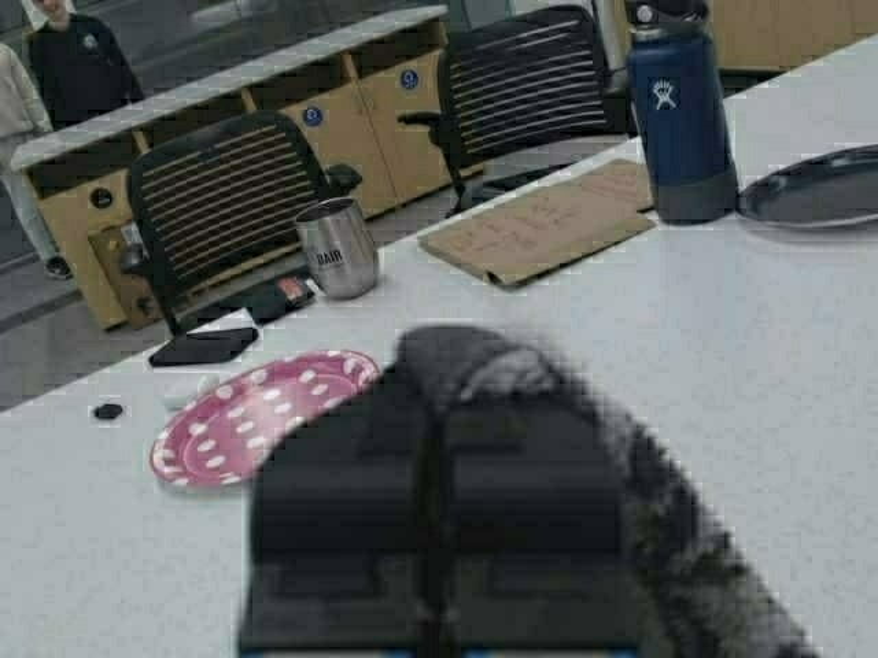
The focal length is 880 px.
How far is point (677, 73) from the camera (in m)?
0.809
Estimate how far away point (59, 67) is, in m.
4.063
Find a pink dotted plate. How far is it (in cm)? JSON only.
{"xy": [253, 413], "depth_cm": 79.5}
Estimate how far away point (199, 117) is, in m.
3.532
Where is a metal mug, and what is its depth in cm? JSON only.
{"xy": [338, 247], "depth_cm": 94.9}
